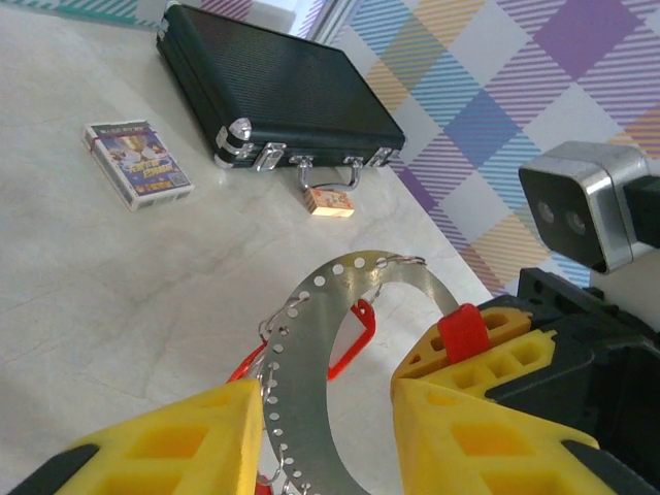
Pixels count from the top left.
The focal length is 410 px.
the spot at column 603, row 23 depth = 50.7 cm
depth to the red end cap at column 463, row 332 = 15.5 cm
3D dist the red end cap at column 463, row 332 to the small orange tag at column 330, row 201 = 34.6 cm
distance camera to the small orange tag at column 330, row 201 = 48.6 cm
